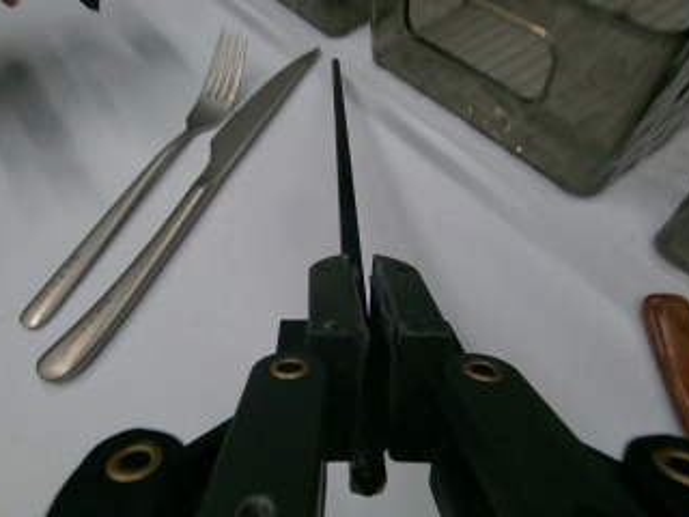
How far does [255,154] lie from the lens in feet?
0.801

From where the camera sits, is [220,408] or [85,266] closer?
[220,408]

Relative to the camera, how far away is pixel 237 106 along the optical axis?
0.268 metres

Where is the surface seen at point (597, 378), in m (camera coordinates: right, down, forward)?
(0.088, 0.042, 0.169)

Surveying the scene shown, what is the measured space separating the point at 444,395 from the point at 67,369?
16.8cm

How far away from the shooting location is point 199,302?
0.197 metres

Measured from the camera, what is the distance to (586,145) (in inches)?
7.63

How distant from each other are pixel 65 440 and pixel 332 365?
0.485 ft

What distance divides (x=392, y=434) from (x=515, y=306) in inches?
4.89

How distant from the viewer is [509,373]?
70 millimetres

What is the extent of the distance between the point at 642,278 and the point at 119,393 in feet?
0.684

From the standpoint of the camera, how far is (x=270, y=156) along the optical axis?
24.3 cm

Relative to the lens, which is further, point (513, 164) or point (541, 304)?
point (513, 164)

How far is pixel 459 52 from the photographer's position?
21.9 centimetres

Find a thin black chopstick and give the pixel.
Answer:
[345, 162]

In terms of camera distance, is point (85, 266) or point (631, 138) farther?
point (85, 266)

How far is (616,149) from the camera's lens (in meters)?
0.189

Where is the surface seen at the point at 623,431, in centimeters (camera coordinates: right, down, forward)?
(9.1, 5.7, 15.9)
